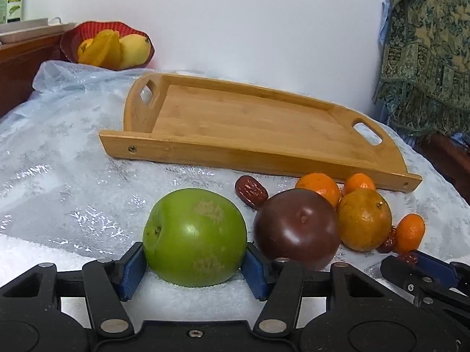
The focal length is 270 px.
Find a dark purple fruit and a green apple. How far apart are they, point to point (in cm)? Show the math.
Dark purple fruit: at (298, 228), depth ≈ 16.0 cm
Green apple: at (195, 237), depth ≈ 13.1 cm
Gap across the image ≈ 6.5 cm
Depth gap = 16.0 - 13.1 = 2.9 cm
Distance = sqrt(gap across the image^2 + depth gap^2) = sqrt(6.5^2 + 2.9^2) = 7.1 cm
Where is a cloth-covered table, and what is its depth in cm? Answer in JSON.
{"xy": [59, 187], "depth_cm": 21.1}
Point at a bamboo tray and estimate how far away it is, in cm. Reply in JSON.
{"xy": [233, 125], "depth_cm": 32.7}
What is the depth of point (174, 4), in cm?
60.8
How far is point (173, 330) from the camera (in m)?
0.060
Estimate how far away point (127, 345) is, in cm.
5.4
